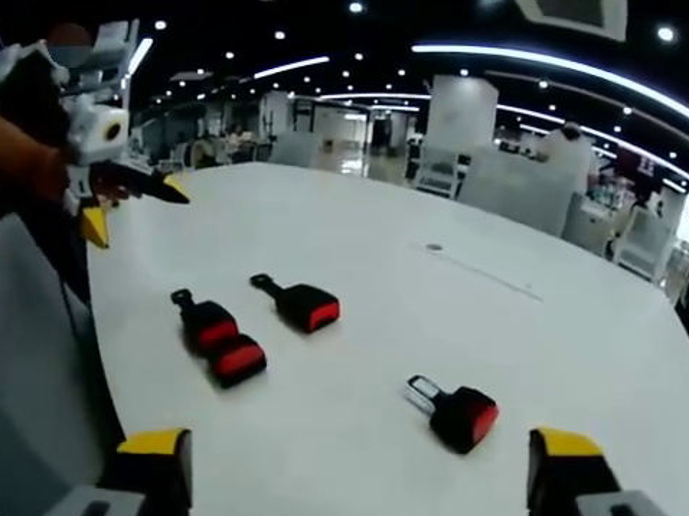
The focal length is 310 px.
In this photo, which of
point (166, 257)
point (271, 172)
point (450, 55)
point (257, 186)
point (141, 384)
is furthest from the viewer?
point (450, 55)

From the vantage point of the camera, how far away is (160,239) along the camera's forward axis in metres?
0.568

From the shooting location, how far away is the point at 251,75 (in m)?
5.473

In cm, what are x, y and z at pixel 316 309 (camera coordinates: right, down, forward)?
(-3.1, 5.5, 32.8)

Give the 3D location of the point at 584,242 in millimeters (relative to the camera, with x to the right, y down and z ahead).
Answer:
(2146, -225, 2126)

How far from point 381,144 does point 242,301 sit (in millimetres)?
6158

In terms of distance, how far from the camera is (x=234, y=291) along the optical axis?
0.402 meters

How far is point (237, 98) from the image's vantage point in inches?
222.20

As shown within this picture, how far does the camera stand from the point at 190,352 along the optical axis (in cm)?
28.1

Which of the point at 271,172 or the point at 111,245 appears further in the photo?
the point at 271,172

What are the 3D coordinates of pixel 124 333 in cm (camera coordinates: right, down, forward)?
(-26.8, 8.1, 29.2)

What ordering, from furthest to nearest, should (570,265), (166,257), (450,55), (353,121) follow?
1. (353,121)
2. (450,55)
3. (570,265)
4. (166,257)

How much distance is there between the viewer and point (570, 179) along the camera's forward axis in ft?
2.945

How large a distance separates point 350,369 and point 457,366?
116 millimetres

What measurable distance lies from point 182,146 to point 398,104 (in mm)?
4377

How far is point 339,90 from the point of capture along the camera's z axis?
610.8 cm

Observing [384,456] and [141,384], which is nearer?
[384,456]

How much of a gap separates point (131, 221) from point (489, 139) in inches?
201.31

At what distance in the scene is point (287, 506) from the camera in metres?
0.151

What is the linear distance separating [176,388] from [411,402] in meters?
0.220

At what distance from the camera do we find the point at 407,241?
0.649 m

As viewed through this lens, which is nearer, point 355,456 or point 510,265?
point 355,456

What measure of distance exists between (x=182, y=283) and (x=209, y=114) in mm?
6527
